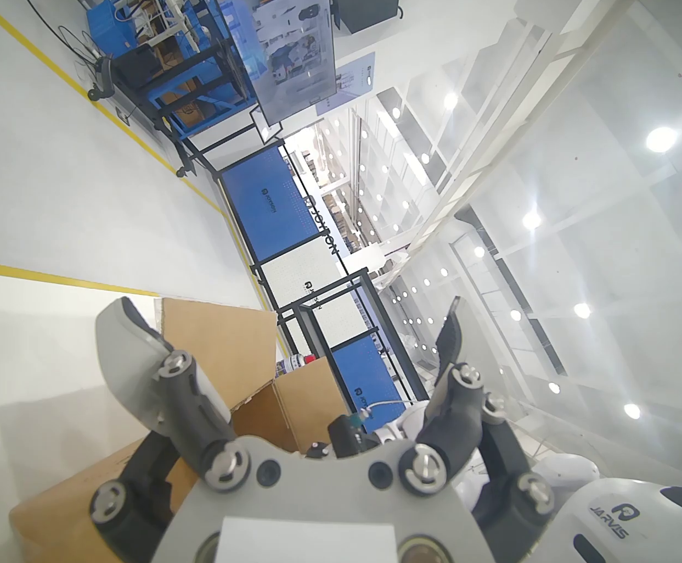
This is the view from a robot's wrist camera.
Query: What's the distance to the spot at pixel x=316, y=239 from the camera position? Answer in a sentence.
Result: From the lens, the spot at pixel x=316, y=239 is about 3.452 meters away.
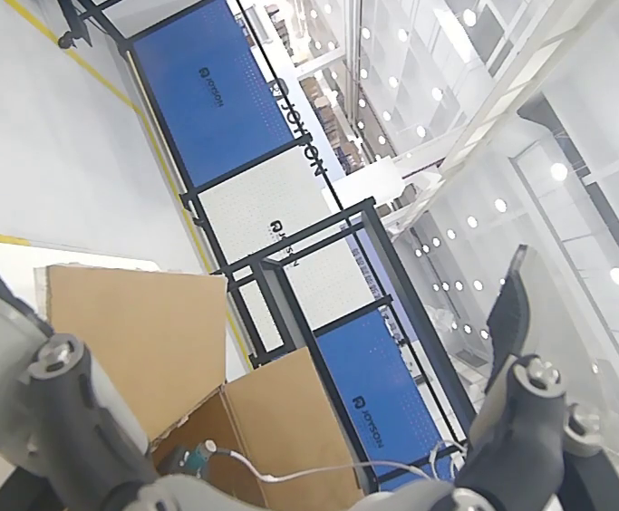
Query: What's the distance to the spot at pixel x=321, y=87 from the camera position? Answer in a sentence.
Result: From the lens, the spot at pixel x=321, y=87 is about 6.637 meters away.
